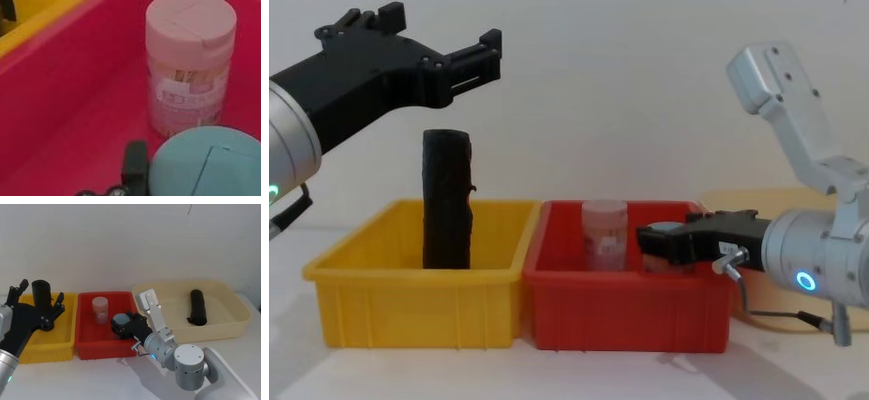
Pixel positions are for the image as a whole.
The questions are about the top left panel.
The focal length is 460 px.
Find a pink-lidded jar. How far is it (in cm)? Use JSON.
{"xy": [189, 62], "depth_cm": 24.0}
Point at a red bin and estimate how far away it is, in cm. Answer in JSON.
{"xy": [55, 126], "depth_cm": 27.6}
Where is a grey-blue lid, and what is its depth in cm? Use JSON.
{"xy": [215, 184], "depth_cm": 16.3}
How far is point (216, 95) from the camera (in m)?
0.263
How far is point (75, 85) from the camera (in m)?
0.281
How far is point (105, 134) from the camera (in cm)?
28.2
